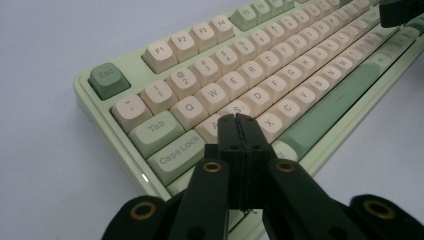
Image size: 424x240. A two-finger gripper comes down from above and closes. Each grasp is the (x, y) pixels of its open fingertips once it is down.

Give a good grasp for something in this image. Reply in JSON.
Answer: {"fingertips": [[74, 107], [135, 60]]}

